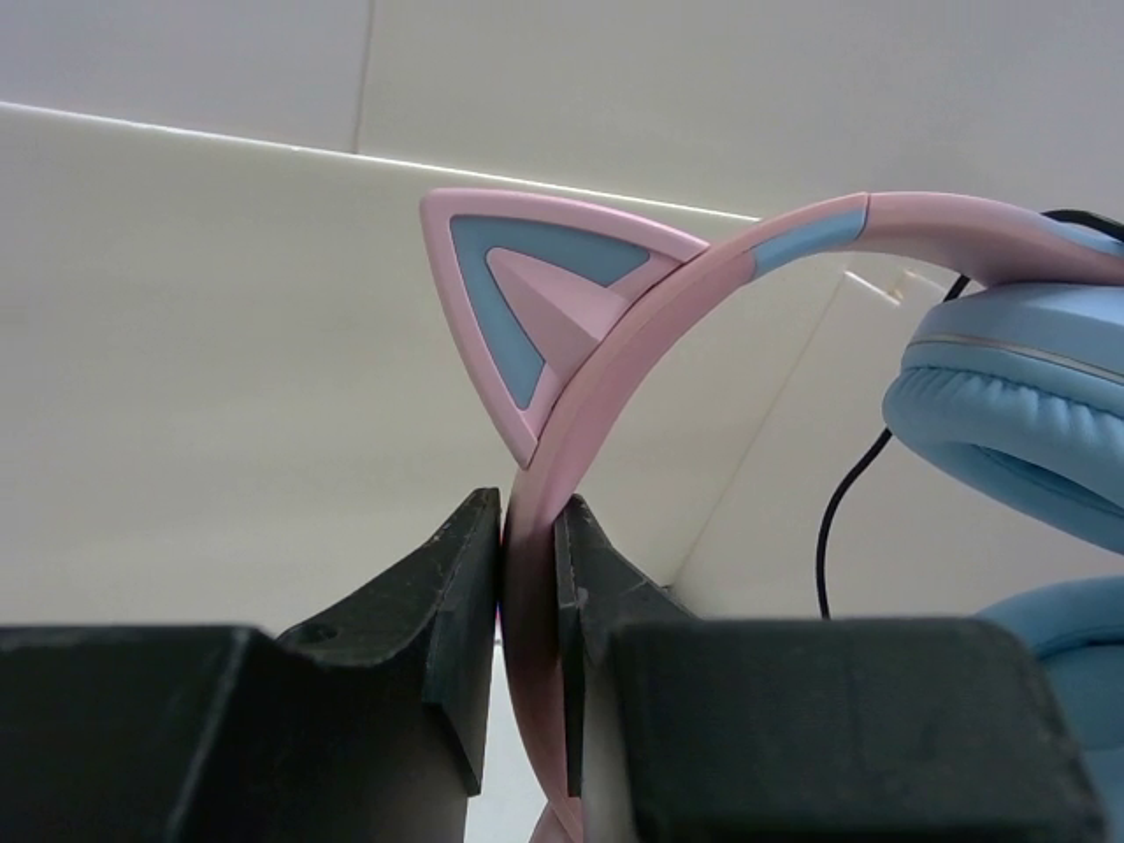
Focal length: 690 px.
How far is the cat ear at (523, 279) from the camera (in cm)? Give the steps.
Real size ≈ 4.2 cm
Endpoints: (426, 199), (598, 341)
Size in pixels = √((598 - 426)² + (341 - 199)²) = 223 px
Depth = focal length × real size / size in pixels = 690 × 4.2 / 223 = 13.0 cm
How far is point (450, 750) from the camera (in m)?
0.077
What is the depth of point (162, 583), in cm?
59.7
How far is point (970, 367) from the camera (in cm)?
14.4
